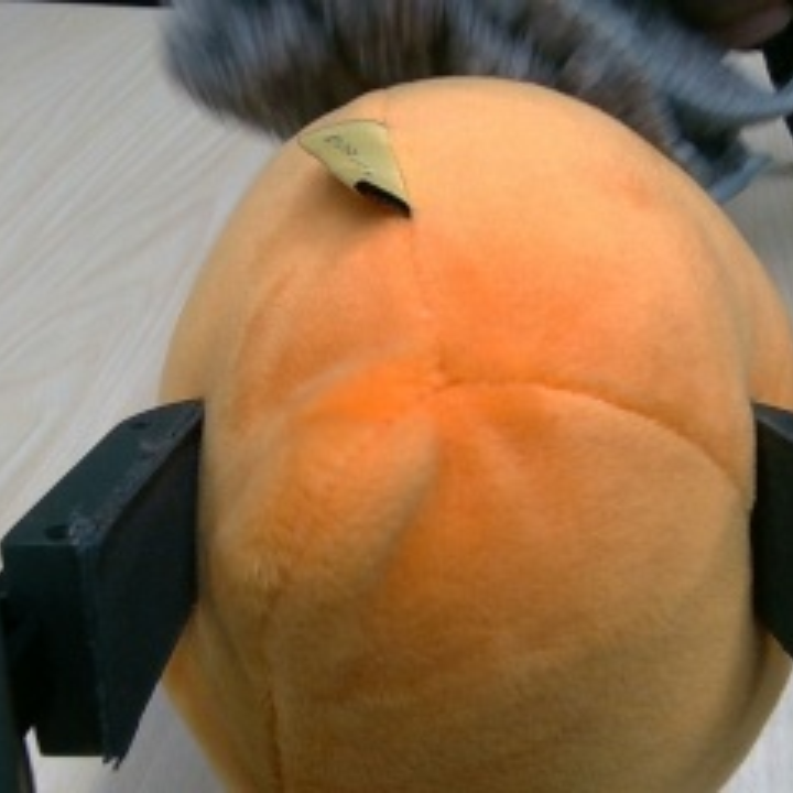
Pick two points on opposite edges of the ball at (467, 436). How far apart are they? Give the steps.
Physical size ≈ 6.1 cm
Endpoints: (206, 436), (755, 436)
Apparent size = 755 - 206 = 549 px
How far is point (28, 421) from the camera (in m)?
0.21
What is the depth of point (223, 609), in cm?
7.3
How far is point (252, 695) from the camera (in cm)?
7.3
